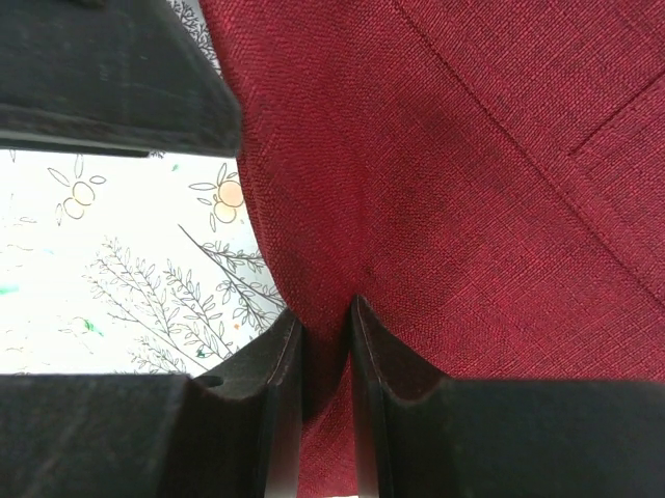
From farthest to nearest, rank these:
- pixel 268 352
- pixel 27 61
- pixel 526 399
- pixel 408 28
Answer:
pixel 408 28 > pixel 268 352 > pixel 27 61 > pixel 526 399

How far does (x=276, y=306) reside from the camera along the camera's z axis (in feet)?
0.522

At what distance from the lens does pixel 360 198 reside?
133 millimetres

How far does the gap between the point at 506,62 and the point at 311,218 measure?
73mm

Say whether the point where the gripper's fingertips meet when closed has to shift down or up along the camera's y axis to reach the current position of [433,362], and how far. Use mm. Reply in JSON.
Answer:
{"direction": "down", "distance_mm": 20}

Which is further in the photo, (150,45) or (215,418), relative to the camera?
(150,45)

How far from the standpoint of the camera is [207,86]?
8.3 cm

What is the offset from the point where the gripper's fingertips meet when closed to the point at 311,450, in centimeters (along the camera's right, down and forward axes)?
(-0.7, 5.5, 0.2)

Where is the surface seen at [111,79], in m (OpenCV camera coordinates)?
(-0.038, -0.030, 0.070)

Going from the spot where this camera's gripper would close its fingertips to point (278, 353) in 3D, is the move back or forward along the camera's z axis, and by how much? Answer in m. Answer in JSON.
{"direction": "back", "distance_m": 0.057}

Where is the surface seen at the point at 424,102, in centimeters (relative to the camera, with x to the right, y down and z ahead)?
(2.8, -4.6, 12.4)

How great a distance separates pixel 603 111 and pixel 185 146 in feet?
0.385

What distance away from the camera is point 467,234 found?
0.133 m

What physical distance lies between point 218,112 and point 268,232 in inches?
1.56

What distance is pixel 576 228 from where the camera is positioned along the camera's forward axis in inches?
5.03

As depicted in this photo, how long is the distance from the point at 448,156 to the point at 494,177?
0.016 meters

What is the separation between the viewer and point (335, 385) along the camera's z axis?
0.444ft

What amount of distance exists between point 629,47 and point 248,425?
0.457ft

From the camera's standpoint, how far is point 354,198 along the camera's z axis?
0.430 feet

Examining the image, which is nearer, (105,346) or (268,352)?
(268,352)

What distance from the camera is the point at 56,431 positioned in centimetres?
3.2

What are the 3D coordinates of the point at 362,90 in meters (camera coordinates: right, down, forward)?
(0.009, -0.050, 0.124)

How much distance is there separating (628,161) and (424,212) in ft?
0.202

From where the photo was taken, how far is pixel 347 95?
123mm

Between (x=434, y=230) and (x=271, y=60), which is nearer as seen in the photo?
(x=271, y=60)

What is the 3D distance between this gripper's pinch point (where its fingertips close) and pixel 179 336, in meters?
0.068

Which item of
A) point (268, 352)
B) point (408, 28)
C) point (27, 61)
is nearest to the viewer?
point (27, 61)
